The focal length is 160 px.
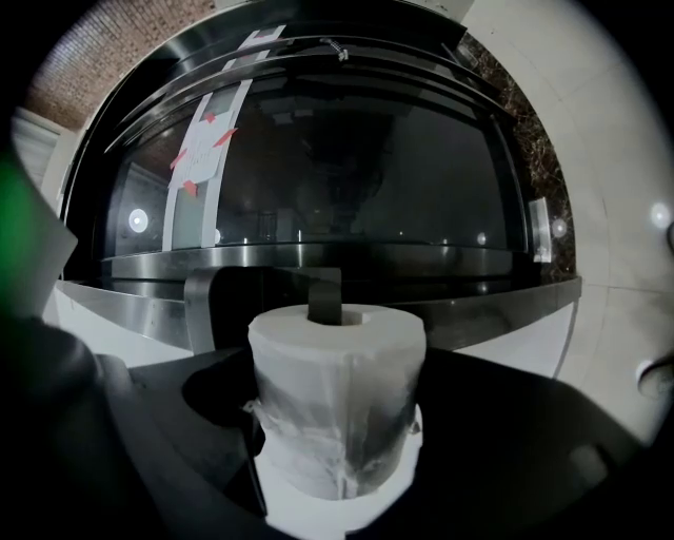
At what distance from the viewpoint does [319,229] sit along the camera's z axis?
1.275 feet

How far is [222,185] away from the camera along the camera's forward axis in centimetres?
38.0

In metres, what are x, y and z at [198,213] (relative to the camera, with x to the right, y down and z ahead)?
(-0.426, -0.171, 0.379)

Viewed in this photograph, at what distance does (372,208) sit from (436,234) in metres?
0.191

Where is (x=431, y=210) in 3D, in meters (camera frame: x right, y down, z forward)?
(0.257, -0.164, 0.389)

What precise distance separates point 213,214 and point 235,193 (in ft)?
0.298

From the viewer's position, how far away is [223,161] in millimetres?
377

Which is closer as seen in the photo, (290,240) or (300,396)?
(300,396)

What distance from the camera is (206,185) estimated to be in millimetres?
377

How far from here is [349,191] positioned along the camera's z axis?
1.277 feet

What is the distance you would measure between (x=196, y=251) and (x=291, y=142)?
419 mm

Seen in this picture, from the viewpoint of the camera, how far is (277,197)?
1.271 feet

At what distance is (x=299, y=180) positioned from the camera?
0.388 m

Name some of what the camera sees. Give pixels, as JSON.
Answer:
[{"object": "roll", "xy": [337, 406]}]

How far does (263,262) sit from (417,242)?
0.396 metres

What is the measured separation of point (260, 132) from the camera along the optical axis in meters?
0.378

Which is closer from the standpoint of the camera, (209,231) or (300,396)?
(300,396)
